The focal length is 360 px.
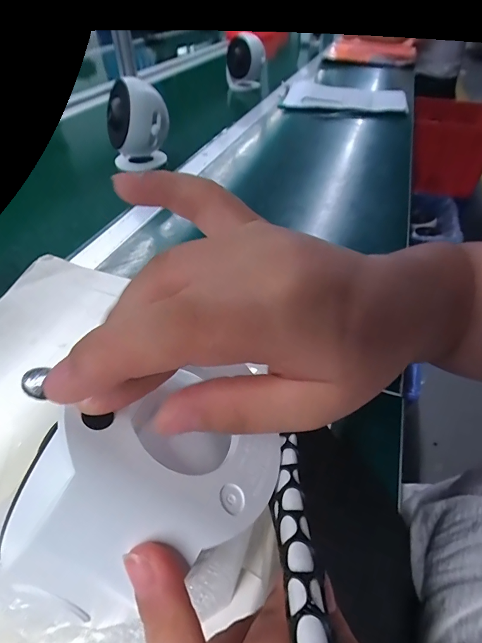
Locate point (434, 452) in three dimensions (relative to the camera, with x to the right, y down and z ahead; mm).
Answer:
(578, 392, 1064)

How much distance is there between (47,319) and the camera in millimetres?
352

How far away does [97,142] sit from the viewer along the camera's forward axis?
0.624 meters

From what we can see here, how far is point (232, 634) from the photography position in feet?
0.458

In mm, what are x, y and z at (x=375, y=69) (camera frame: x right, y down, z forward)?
(582, -1091, 1541)

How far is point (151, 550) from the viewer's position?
109mm

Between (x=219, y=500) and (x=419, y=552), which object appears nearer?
(x=219, y=500)

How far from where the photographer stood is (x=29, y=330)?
342mm

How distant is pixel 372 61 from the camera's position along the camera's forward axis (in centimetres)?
152.1

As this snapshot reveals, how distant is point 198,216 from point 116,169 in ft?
1.972

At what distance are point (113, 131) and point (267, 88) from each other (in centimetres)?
178.3

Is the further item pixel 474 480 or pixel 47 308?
pixel 47 308

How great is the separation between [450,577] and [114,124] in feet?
2.251

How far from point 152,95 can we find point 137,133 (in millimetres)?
62

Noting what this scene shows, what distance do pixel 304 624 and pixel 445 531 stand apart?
174 mm

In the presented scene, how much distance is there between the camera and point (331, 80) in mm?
1712

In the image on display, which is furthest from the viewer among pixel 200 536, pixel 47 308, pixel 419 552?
pixel 47 308

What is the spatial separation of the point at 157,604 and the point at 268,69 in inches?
90.50

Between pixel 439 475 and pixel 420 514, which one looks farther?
pixel 439 475

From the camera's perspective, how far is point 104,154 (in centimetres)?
63.5

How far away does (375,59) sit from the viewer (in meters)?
1.490

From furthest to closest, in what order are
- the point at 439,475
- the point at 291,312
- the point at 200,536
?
the point at 439,475 > the point at 200,536 > the point at 291,312

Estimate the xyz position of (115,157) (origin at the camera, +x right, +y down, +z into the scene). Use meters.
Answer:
(-0.226, -0.295, 0.640)
